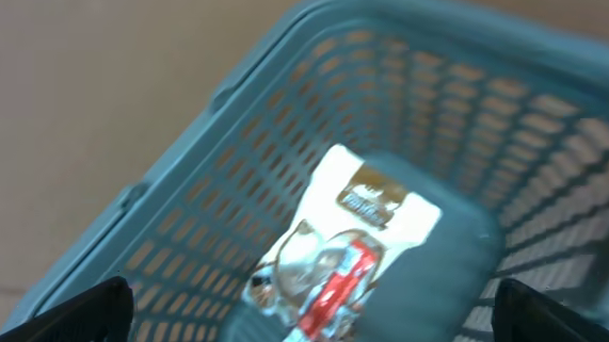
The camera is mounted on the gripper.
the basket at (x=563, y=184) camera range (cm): 28.0
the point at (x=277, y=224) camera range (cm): 43.6
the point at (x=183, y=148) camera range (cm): 28.3
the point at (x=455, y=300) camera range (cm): 40.0
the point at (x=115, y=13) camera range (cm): 29.0
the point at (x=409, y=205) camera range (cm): 41.4
